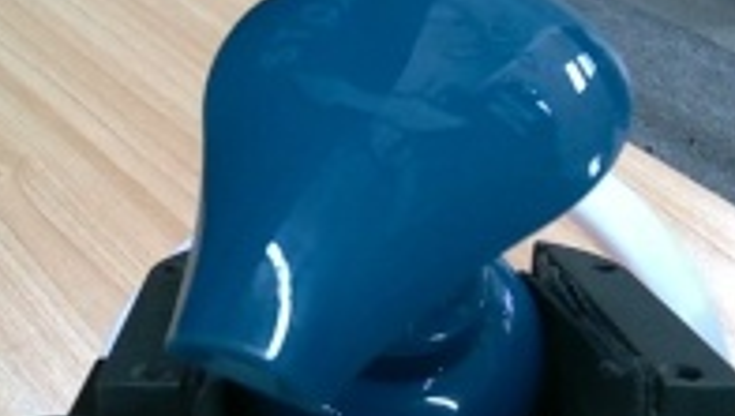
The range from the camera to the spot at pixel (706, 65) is 55.1 in.
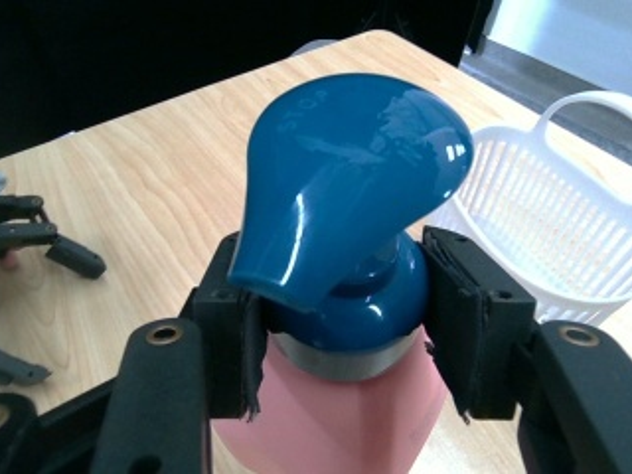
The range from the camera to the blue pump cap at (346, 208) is 2.3 in.
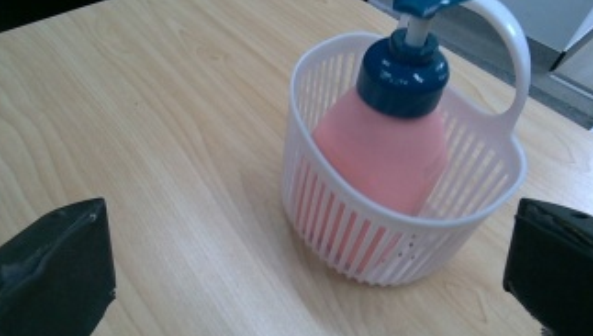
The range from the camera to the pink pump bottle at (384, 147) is 7.2 in.
